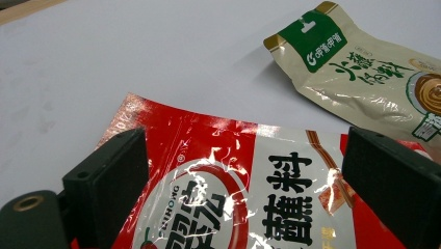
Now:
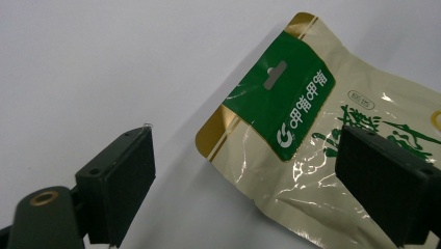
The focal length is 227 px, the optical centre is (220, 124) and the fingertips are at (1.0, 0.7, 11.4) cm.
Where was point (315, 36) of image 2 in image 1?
[336, 14]
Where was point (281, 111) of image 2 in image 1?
[310, 46]
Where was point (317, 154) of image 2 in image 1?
[331, 71]
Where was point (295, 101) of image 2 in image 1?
[320, 44]
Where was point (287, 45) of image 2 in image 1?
[317, 15]
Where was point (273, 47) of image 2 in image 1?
[308, 14]
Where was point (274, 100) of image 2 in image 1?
[306, 38]
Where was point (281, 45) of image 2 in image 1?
[313, 14]
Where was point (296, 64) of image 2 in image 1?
[322, 25]
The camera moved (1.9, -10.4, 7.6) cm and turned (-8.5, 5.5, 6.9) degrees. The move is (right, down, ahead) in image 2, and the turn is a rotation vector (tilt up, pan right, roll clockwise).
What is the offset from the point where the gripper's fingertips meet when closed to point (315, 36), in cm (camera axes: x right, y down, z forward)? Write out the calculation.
Same point in image 1: (336, 14)
Lens distortion: small
Without the rotation = (336, 14) rotated by (8.5, -5.5, -6.9) degrees = (302, -38)
Disparity in y = -38 - 36 = -74 px
Pixels from centre = -38 - 124 = -162 px
Depth = (focal length · move down - pixels from centre · move ahead) / disparity = (227 · (-10.4) - (-162) · 7.6) / (-74) = (-2360.8 - (-1231.2)) / (-74) = -1129.6 / (-74) = 15.3 cm
Right of the camera = (x - centre x) · depth / focal length = (315 - 220) · 15.3 / 227 = 6.4 cm
Down from the camera = (y - centre y) · depth / focal length = (36 - 124) · 15.3 / 227 = -5.9 cm
Offset = (right, down, depth) - fingertips = (6.4, -5.9, 15.3) - (1.0, 0.7, 11.4) = (5.4, -6.6, 3.9) cm
Would closing now pinch that exact spot? no
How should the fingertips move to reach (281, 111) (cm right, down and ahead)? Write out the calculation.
Same point in image 1: (310, 46)
Lens distortion: small
Without the rotation = (310, 46) rotated by (8.5, -5.5, -6.9) degrees = (279, 0)
Disparity in y = 0 - 111 = -111 px
Pixels from centre = 0 - 124 = -124 px
Depth = (focal length · move down - pixels from centre · move ahead) / disparity = (227 · (-10.4) - (-124) · 7.6) / (-111) = (-2360.8 - (-942.4)) / (-111) = -1418.4 / (-111) = 12.8 cm
Right of the camera = (x - centre x) · depth / focal length = (281 - 220) · 12.8 / 227 = 3.4 cm
Down from the camera = (y - centre y) · depth / focal length = (111 - 124) · 12.8 / 227 = -0.7 cm
Offset = (right, down, depth) - fingertips = (3.4, -0.7, 12.8) - (1.0, 0.7, 11.4) = (2.4, -1.4, 1.4) cm
Would closing now pinch that exact spot? no
